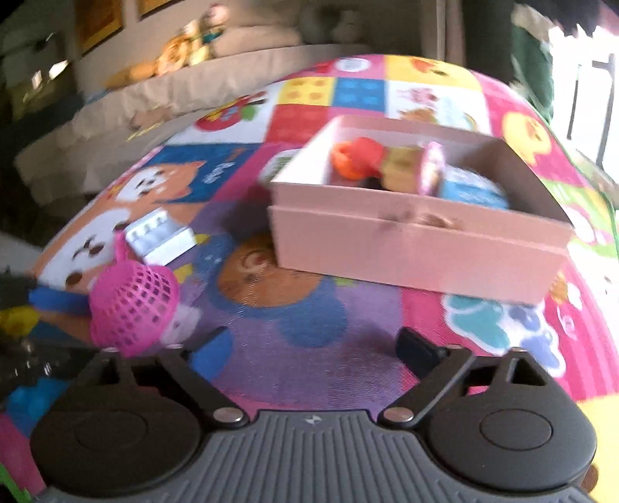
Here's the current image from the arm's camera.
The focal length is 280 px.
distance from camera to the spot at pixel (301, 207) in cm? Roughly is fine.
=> approx. 17cm
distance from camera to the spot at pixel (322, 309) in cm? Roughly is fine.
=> approx. 18cm
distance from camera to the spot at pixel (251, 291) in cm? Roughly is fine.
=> approx. 19cm
